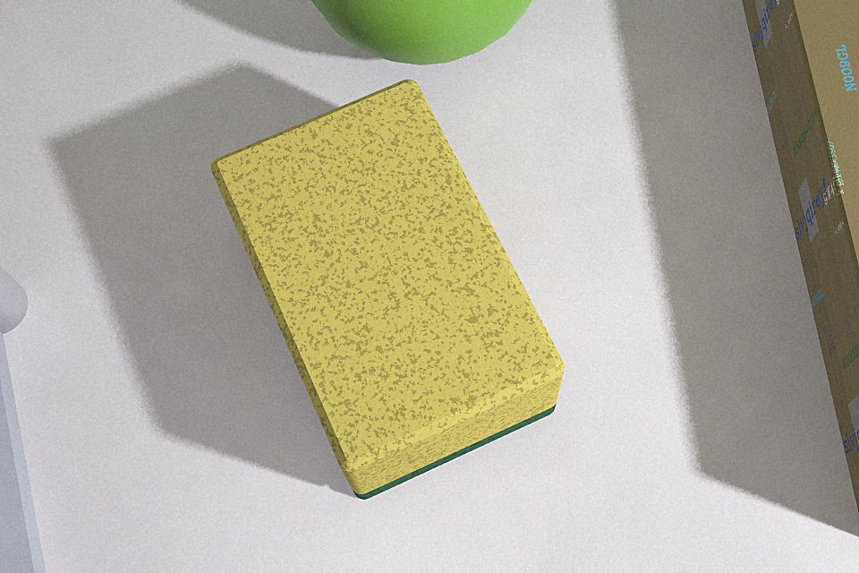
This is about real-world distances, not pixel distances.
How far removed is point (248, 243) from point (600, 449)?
101 millimetres

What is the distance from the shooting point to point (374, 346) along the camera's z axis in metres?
0.267

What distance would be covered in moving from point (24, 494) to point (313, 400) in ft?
0.269

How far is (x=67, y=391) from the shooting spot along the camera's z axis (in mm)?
305

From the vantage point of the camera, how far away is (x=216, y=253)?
31.7 centimetres

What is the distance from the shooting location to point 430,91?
1.089ft

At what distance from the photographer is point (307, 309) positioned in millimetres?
271

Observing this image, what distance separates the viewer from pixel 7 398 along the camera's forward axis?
0.981 feet

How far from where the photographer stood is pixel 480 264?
0.273 meters

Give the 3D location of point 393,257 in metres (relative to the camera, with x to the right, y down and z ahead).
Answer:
(-0.008, -0.007, 0.275)

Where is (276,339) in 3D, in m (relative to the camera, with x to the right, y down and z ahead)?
(-0.040, 0.014, 0.308)

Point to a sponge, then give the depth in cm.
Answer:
(389, 287), 27.2 cm

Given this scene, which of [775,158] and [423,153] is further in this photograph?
[775,158]

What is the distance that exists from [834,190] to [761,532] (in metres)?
0.084

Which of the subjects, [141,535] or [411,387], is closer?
[411,387]

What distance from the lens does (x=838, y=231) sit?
0.278m

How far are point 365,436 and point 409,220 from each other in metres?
0.053

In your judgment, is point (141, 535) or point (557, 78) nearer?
point (141, 535)
